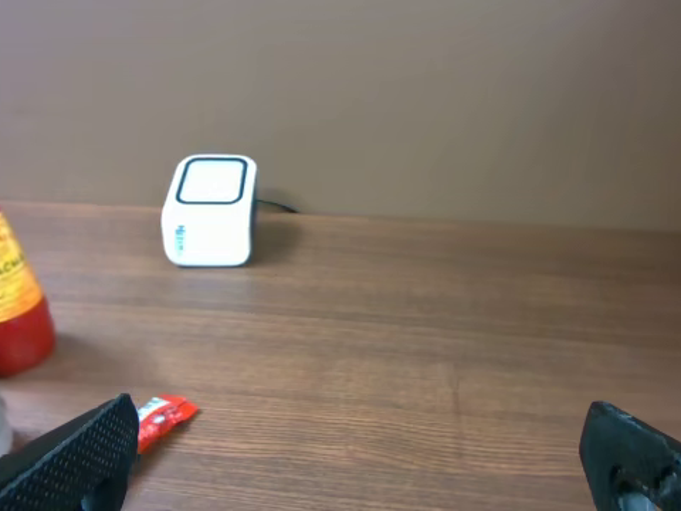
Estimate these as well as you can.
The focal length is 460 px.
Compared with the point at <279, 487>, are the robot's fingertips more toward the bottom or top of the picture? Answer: The robot's fingertips are nearer the top of the picture than the point at <279, 487>.
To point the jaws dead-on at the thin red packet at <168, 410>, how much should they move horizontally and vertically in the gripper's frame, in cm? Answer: It's 12.9 cm to the left and 15.1 cm down.
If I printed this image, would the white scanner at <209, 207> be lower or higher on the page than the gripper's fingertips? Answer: In the image, the white scanner at <209, 207> appears higher than the gripper's fingertips.
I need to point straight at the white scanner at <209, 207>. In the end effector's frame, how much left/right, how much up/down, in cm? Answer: The in-plane displacement from the gripper axis to the white scanner at <209, 207> amounts to 16.0 cm to the left and 8.4 cm down.
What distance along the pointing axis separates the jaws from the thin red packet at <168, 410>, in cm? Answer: 16.2 cm more.
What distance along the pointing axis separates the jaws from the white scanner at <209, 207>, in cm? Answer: 38.3 cm more.
